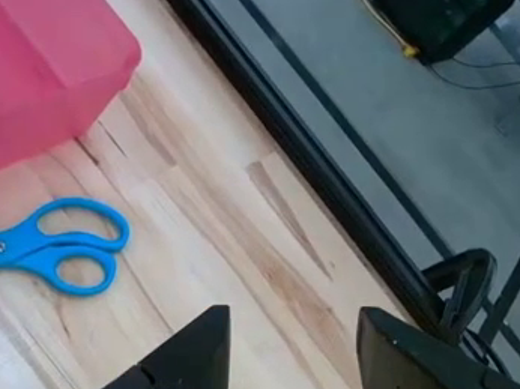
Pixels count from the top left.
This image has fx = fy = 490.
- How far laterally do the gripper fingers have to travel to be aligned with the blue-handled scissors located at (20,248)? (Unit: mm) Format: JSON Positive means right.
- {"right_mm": -130}
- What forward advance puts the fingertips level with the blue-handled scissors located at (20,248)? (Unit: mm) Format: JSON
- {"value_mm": 138}
